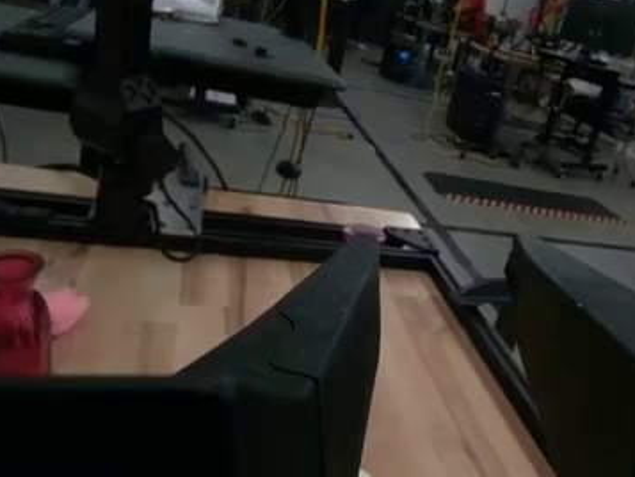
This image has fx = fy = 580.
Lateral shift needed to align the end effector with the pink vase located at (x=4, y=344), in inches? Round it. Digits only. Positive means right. -9
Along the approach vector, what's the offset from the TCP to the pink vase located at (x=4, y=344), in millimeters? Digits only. 177
